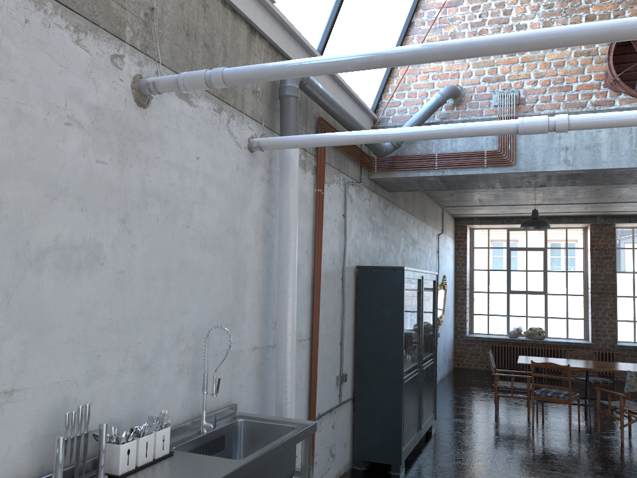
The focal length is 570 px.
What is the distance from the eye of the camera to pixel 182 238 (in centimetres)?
343

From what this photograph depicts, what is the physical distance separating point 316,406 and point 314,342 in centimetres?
67

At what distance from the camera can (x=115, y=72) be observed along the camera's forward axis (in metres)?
2.88

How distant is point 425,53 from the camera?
248 cm

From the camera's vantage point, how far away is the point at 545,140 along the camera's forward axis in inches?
256

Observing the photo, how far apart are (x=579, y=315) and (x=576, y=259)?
1.44 metres

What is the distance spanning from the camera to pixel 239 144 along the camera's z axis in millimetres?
4085

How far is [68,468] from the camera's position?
2.41 metres

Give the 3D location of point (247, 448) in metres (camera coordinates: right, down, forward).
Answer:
(-0.47, 1.39, 3.78)

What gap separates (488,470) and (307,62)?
5539 mm

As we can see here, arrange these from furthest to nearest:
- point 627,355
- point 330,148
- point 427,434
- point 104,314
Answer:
point 627,355 → point 427,434 → point 330,148 → point 104,314

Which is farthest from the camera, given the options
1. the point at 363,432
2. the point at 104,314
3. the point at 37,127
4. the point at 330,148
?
the point at 363,432

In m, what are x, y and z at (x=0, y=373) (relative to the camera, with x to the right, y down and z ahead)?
(-1.27, 0.54, 2.26)

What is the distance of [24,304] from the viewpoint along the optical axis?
2368 mm

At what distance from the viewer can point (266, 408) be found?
450cm

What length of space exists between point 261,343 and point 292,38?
2604 mm

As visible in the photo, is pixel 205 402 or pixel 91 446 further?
pixel 205 402

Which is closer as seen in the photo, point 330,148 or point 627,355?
point 330,148

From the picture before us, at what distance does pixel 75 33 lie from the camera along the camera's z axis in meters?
2.63

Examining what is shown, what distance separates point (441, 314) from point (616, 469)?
5.96 m

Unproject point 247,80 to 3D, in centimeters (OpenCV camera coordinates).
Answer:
(-35, -79, 281)

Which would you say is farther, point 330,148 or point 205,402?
point 330,148

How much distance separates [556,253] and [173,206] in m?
13.5
